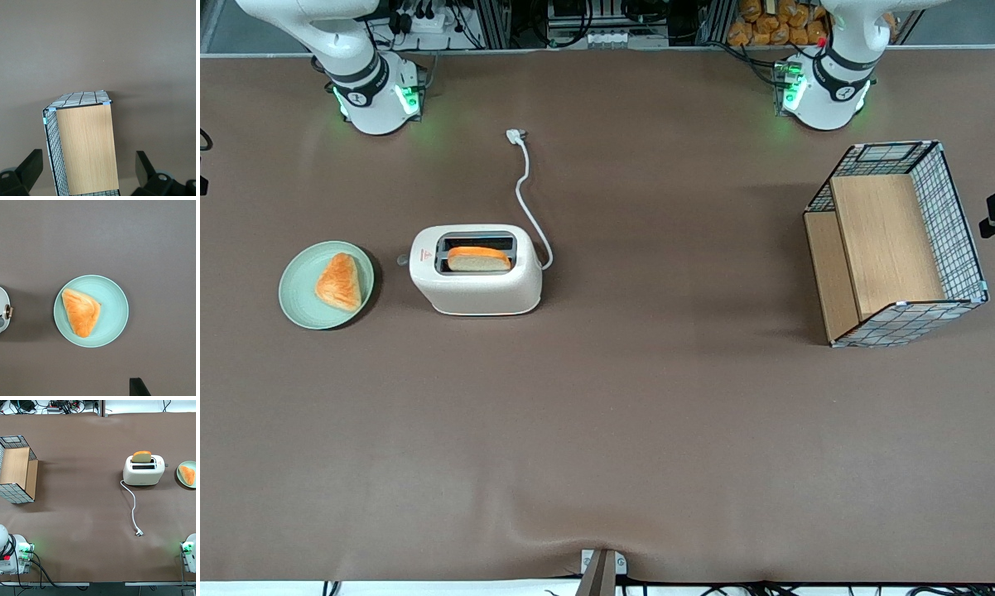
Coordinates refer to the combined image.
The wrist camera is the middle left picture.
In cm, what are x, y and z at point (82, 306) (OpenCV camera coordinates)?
(-4.0, 2.1, 56.8)

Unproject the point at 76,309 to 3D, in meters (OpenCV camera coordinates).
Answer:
(-0.054, 0.030, 0.566)

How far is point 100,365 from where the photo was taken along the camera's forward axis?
64.6 centimetres

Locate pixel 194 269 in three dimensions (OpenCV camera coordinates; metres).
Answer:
(0.254, -0.077, 0.620)

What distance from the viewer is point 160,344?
649 mm

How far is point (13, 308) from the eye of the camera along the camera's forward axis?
0.567 meters

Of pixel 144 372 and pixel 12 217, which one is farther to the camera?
pixel 144 372

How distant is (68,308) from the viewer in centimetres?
57.1

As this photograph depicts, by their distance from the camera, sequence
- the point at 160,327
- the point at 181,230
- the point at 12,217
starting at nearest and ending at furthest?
the point at 12,217 < the point at 181,230 < the point at 160,327

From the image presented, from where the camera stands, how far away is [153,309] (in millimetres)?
630

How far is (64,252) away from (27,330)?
237 mm

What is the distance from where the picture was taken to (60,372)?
0.640m

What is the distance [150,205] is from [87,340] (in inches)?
15.30

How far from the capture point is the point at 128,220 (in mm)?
585

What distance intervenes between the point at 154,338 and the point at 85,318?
21.0cm

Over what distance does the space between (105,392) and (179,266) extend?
16.21 inches

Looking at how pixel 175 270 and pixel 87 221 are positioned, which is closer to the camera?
pixel 87 221

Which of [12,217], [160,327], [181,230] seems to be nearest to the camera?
[12,217]

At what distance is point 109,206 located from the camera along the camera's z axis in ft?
1.889

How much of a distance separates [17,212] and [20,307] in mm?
249

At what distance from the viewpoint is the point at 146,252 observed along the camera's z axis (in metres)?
0.602

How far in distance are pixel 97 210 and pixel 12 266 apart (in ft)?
0.872

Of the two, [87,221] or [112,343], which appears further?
[112,343]
